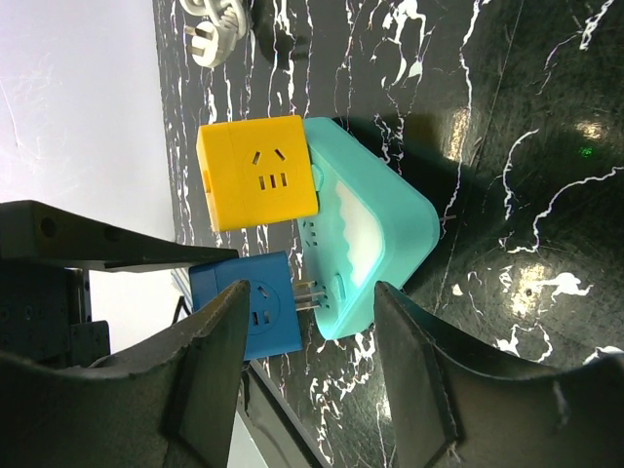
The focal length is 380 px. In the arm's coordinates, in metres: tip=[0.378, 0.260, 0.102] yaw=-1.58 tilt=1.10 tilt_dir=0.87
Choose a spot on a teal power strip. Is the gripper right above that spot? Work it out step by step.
Teal power strip: at (373, 231)
Spot straight below the gripper: (401, 264)
Gap right in the image ≈ -0.009 m
Gap up in the image ≈ 0.015 m
Image right, in the arm's axes = (cos(yaw), sin(yaw)) = (cos(-1.58), sin(-1.58)) = (-0.009, -1.000)
Image up, in the arm's axes = (-sin(yaw), cos(yaw)) = (1.000, -0.009)
Move = gap right × image right + gap up × image up = -0.009 × (-0.009, -1.000) + 0.015 × (1.000, -0.009) = (0.015, 0.009) m
Target = tip + move = (0.378, 0.260) + (0.015, 0.009) = (0.393, 0.269) m
Length of the move = √(0.015² + 0.009²) = 0.017 m
Lined up (within 0.02 m)? 0.017 < 0.02, so yes
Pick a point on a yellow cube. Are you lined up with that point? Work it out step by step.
Yellow cube: at (254, 161)
Spot straight below the gripper: (401, 264)
Gap right in the image ≈ -0.081 m
Gap up in the image ≈ 0.043 m
Image right, in the arm's axes = (cos(yaw), sin(yaw)) = (cos(-1.58), sin(-1.58)) = (-0.009, -1.000)
Image up, in the arm's axes = (-sin(yaw), cos(yaw)) = (1.000, -0.009)
Move = gap right × image right + gap up × image up = -0.081 × (-0.009, -1.000) + 0.043 × (1.000, -0.009) = (0.044, 0.081) m
Target = tip + move = (0.378, 0.260) + (0.044, 0.081) = (0.422, 0.341) m
Length of the move = √(0.044² + 0.081²) = 0.092 m
Lined up (within 0.02 m)? 0.092 ≥ 0.02, so no
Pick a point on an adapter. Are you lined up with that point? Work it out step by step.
Adapter: at (274, 333)
Spot straight below the gripper: (401, 264)
Gap right in the image ≈ -0.062 m
Gap up in the image ≈ -0.054 m
Image right, in the arm's axes = (cos(yaw), sin(yaw)) = (cos(-1.58), sin(-1.58)) = (-0.009, -1.000)
Image up, in the arm's axes = (-sin(yaw), cos(yaw)) = (1.000, -0.009)
Move = gap right × image right + gap up × image up = -0.062 × (-0.009, -1.000) + (-0.054) × (1.000, -0.009) = (-0.053, 0.062) m
Target = tip + move = (0.378, 0.260) + (-0.053, 0.062) = (0.325, 0.322) m
Length of the move = √((-0.053)² + 0.062²) = 0.082 m
Lined up (within 0.02 m)? 0.082 ≥ 0.02, so no
